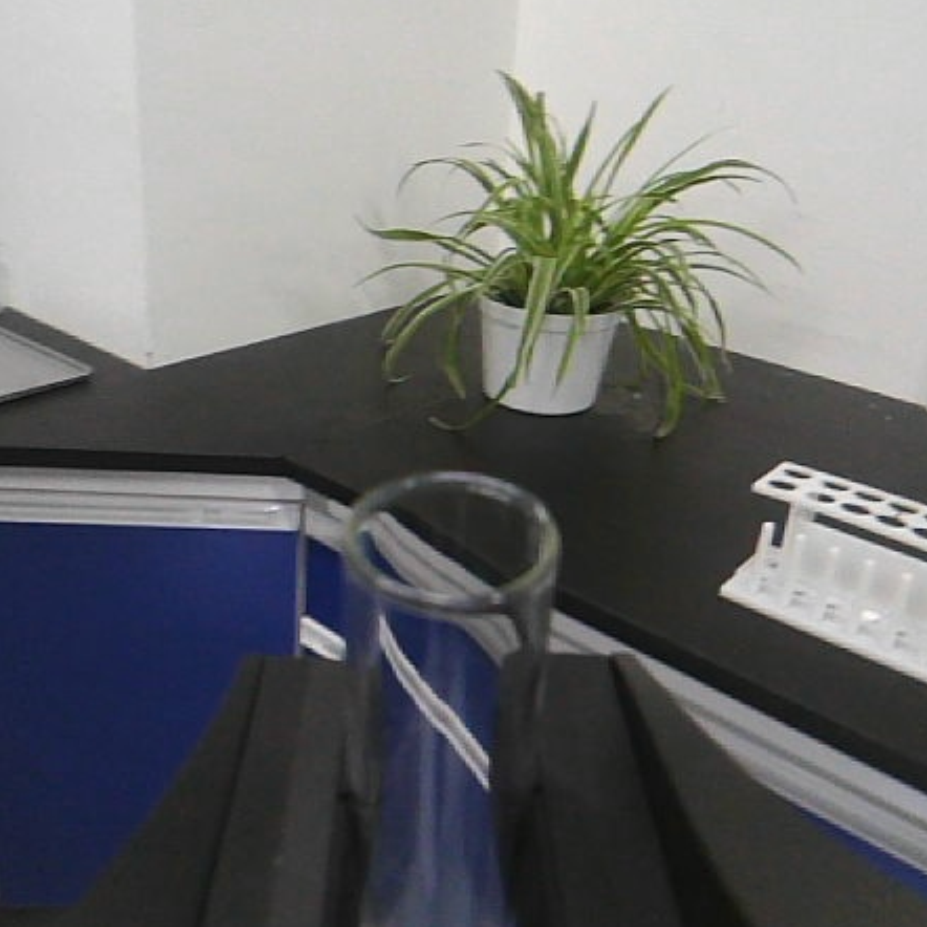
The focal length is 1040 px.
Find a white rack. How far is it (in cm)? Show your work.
Position in the image: (909, 613)
Edge pixels: (856, 654), (915, 501)
Size in pixels = √((915 - 856)² + (654 - 501)²) = 164 px
True size ≈ 13.4 cm
Distance from the camera = focal length · true size / size in pixels = 1040 · 13.4 / 164 = 85.0 cm
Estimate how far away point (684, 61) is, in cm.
146.5
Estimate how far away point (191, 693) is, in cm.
124.1
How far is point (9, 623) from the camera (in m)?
1.18
